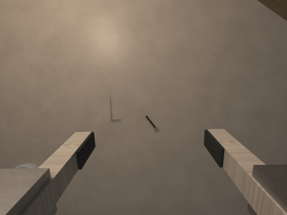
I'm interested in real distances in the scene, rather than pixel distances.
Query: Can you estimate how far the point at (x=84, y=93) is from the point at (x=122, y=101)?
Result: 10.4 centimeters
Query: Between the hex key located at (x=111, y=111) and the point at (x=236, y=23), what's the distance?
Result: 39.8 centimeters
Query: In three-dimensional space, how far apart are the point at (x=125, y=211) and the bolt located at (x=151, y=123)?
Result: 23.2 centimeters
